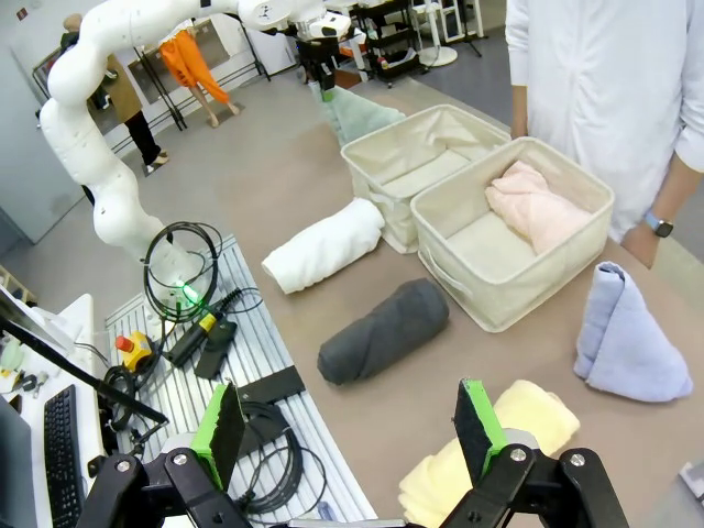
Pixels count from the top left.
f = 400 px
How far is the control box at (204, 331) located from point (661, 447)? Around 96.3 centimetres.
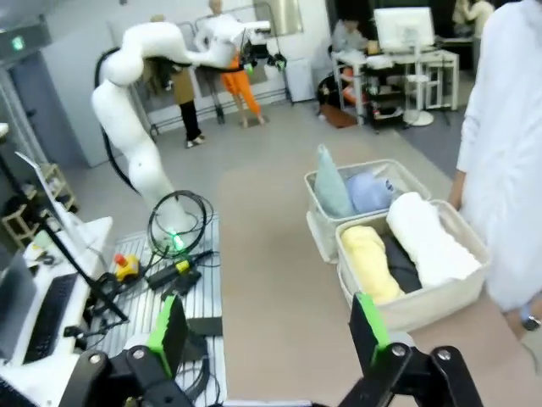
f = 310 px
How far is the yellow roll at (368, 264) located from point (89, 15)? Around 462.5 centimetres.
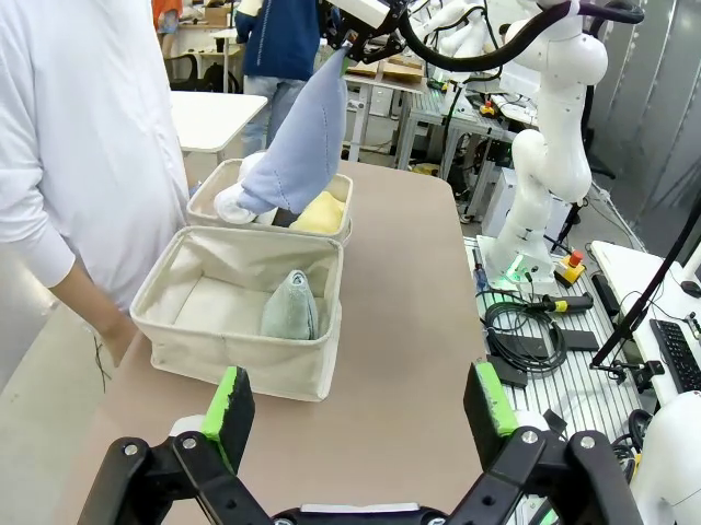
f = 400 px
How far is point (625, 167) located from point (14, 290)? Around 480.4 centimetres.
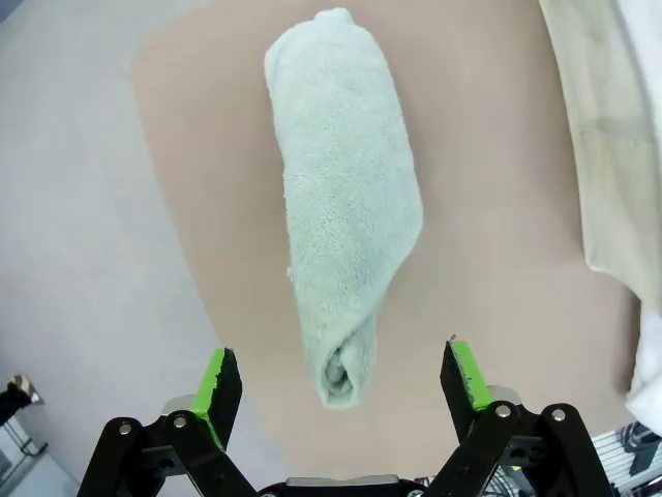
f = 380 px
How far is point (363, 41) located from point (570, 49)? Around 17.2 centimetres.
